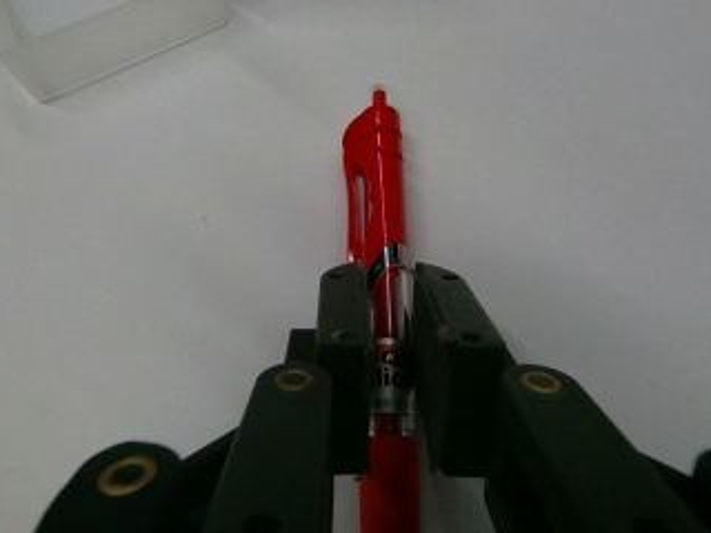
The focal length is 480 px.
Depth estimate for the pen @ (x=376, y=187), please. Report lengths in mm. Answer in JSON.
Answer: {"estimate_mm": 105}
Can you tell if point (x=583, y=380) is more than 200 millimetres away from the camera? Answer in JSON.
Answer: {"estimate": false}
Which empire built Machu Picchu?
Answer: the Inca Empire
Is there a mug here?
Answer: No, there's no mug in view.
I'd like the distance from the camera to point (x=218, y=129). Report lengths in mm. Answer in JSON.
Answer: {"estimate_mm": 145}
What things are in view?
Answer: a red pen, a clear plastic container, black gripper jaws
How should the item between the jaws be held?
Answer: gently, around its middle
